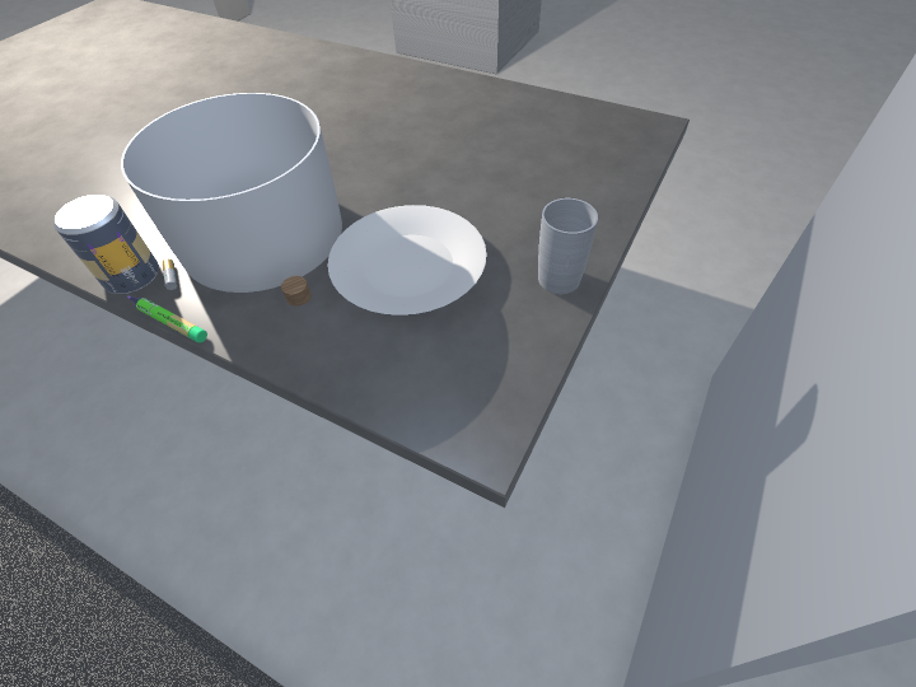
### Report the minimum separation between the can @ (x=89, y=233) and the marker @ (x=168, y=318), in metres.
0.01

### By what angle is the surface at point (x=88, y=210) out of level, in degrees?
0

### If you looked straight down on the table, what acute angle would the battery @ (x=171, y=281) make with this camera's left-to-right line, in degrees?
66

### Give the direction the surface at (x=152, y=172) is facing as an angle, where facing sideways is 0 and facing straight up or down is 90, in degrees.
1

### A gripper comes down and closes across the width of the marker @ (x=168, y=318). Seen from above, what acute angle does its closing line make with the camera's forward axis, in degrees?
31

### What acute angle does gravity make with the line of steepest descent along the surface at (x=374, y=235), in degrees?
69

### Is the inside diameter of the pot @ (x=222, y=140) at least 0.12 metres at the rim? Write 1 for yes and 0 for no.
1

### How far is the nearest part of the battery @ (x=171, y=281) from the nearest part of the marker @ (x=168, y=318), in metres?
0.03

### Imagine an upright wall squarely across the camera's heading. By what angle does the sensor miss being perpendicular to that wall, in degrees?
38

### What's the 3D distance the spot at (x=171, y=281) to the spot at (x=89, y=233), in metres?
0.10

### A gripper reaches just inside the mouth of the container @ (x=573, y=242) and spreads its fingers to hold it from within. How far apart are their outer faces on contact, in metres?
0.06

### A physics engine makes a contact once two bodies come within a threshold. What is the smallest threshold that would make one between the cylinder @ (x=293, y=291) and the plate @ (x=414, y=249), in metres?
0.03

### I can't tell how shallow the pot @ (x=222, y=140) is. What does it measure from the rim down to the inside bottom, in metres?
0.14

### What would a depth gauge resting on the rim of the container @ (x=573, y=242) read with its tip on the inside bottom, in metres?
0.10

